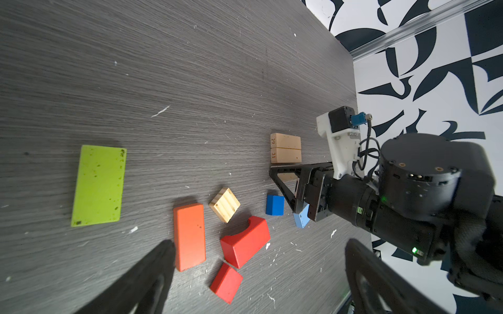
From what the wrist cam shows, up or down to be dead-on the lime green block near (102,164)?
up
Is the orange block near (189,214) less than 3.8 inches from the gripper's fingertips? Reply YES or NO.
NO
10 inches forward along the gripper axis — would that still leave it short of the dark blue cube near (275,206)? Reply YES or NO.
NO
Can you tell how far the red arch block near (241,244) is from the camera? [inches]
9
Robot self-check: advance 3.8 inches in gripper direction; still short of the lime green block near (102,164)? Reply YES or NO.
NO
